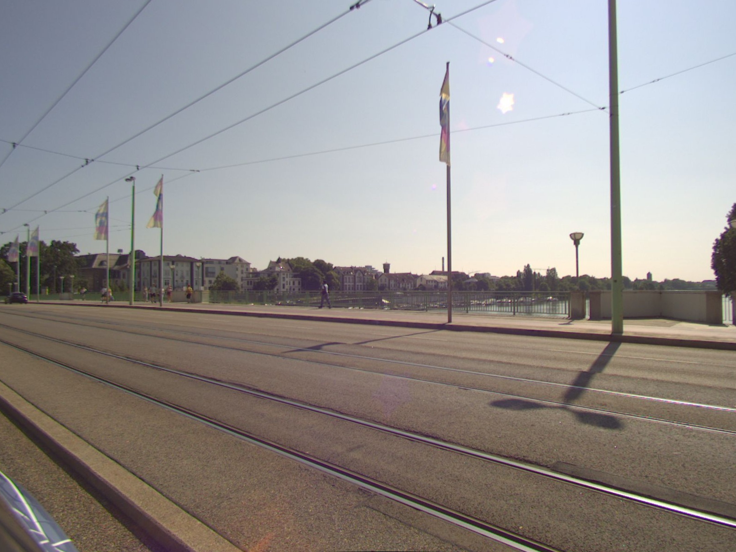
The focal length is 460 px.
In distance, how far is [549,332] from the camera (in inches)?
556

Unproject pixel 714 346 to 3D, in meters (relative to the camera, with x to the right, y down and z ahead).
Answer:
(8.70, 1.73, 11.16)

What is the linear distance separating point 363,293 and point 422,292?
437 cm

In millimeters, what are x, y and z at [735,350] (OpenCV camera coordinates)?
(8907, 1752, 10726)

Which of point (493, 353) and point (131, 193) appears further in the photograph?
point (131, 193)

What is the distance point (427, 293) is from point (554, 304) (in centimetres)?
668

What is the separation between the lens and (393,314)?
75.0ft

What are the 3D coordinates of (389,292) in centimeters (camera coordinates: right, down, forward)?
(127, 92, 2568)

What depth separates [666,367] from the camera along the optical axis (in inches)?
320

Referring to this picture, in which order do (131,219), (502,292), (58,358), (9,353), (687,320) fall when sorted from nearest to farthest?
(58,358) → (9,353) → (687,320) → (502,292) → (131,219)

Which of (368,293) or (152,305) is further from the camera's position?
(152,305)

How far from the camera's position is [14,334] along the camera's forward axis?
14.7 metres

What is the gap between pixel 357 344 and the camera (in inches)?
464

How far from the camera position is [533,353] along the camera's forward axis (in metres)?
10.0

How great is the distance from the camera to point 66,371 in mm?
7803

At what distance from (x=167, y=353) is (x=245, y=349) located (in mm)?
1556

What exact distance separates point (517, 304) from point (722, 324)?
7593 mm

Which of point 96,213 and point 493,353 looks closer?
point 493,353

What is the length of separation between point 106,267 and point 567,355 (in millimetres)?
44977

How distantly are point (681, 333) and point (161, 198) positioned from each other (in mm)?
34858

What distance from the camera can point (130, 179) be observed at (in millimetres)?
39795

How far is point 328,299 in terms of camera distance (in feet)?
94.0

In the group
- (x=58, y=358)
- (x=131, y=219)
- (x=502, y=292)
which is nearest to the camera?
(x=58, y=358)
